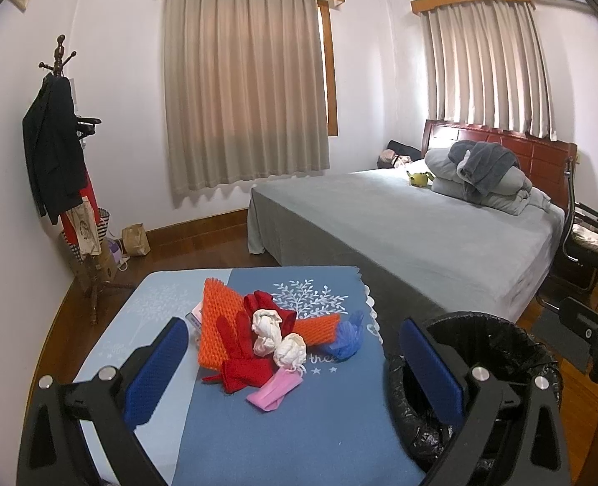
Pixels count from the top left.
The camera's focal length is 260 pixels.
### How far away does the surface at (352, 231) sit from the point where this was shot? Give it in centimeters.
102.3 cm

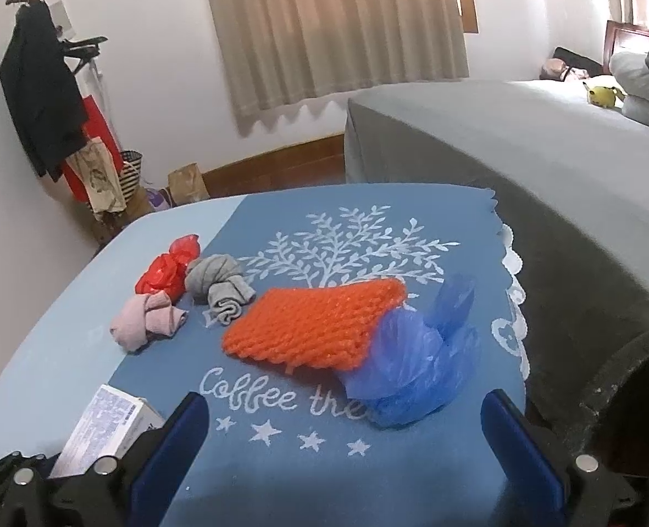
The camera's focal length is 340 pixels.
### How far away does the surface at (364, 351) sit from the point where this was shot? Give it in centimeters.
15.8 cm

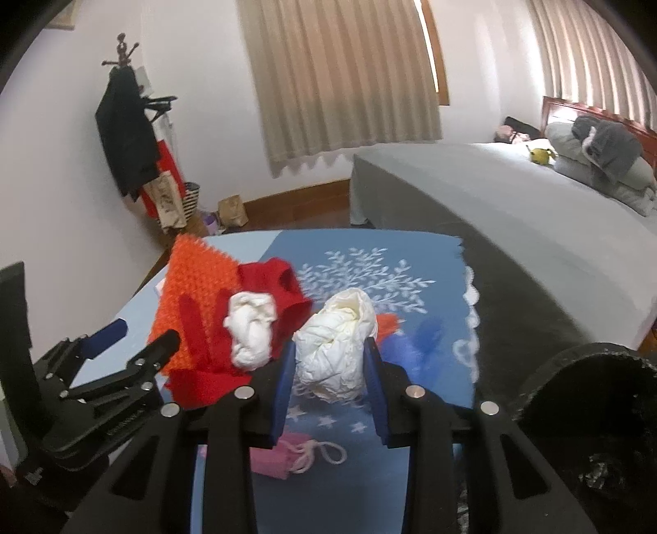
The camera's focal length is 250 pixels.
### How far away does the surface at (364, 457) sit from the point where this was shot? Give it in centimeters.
15.6 cm

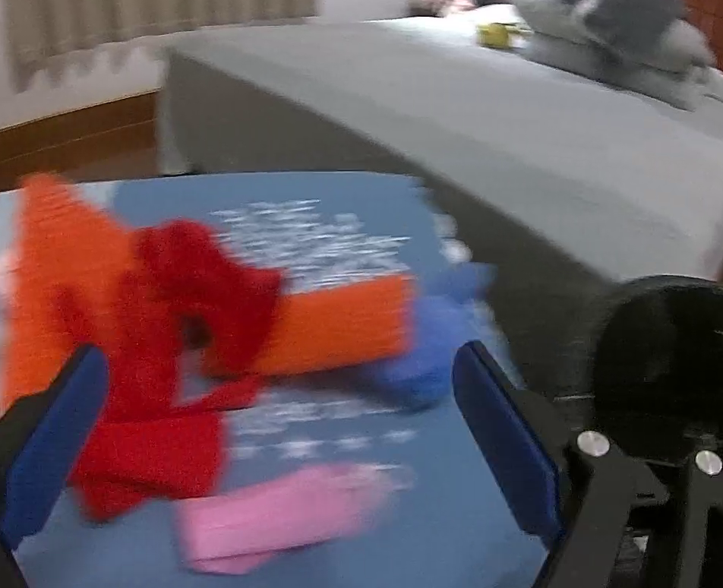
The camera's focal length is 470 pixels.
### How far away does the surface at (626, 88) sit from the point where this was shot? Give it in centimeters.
124.2 cm

